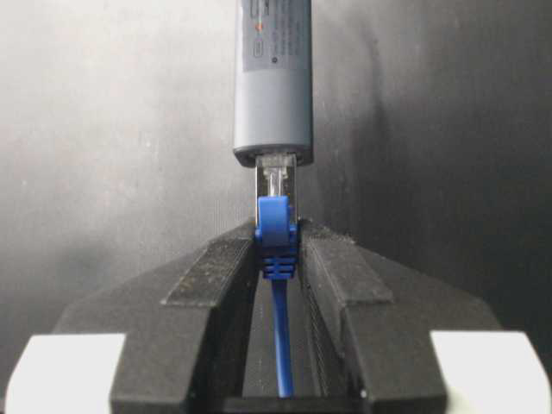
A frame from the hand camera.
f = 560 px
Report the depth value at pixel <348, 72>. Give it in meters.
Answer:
0.26 meters
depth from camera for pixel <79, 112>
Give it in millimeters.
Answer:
275 millimeters
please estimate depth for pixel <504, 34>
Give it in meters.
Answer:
0.25 meters
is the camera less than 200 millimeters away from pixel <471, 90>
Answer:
no
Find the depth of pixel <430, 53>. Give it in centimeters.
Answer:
26 centimeters
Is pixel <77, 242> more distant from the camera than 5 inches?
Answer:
yes
